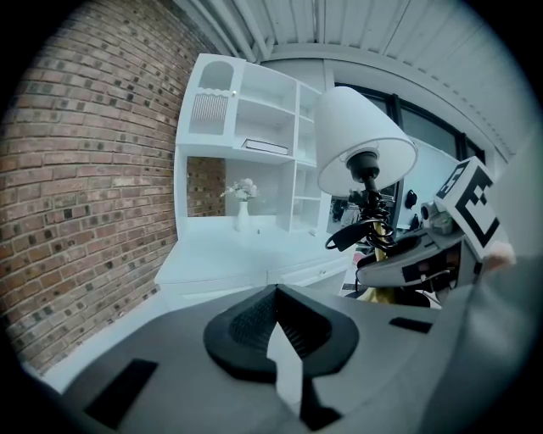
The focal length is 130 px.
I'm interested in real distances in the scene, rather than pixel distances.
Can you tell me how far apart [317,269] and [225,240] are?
0.51m

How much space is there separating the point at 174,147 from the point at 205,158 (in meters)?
0.33

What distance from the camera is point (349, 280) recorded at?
4.726ft

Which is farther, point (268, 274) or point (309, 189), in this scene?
point (309, 189)

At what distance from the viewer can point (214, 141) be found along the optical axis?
1.838 feet

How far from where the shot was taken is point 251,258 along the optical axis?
525 millimetres

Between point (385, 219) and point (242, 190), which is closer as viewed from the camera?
point (385, 219)

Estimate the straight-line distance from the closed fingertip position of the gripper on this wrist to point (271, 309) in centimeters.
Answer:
3.0

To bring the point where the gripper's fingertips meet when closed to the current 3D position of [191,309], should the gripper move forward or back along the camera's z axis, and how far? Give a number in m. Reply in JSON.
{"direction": "back", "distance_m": 0.054}

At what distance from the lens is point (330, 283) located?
83.7cm

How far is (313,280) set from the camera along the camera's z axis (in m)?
0.59

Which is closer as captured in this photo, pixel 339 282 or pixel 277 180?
pixel 339 282

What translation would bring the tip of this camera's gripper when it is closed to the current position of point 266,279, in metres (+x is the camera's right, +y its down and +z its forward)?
(-0.036, 0.177, 0.352)

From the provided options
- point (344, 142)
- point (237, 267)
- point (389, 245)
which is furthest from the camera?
point (237, 267)

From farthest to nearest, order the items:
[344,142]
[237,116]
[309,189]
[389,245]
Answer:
[309,189] → [237,116] → [389,245] → [344,142]

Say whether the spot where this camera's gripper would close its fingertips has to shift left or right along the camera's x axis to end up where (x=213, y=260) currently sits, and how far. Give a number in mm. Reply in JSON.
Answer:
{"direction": "left", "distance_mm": 253}

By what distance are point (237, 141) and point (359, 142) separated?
94.1cm

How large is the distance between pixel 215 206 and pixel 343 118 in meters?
1.34

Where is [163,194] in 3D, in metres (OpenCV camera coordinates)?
(-0.723, -0.161, 0.676)

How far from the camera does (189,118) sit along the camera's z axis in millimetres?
475

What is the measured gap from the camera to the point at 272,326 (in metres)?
0.09

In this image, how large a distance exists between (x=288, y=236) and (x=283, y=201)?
0.28 m

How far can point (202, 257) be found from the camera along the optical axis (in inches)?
19.23

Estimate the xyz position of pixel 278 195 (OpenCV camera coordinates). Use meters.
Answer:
(0.037, -0.191, 1.012)

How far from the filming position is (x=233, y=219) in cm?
92.0

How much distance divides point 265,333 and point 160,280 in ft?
1.45

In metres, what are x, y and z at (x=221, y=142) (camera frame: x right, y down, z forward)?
(-0.269, -0.395, 0.577)
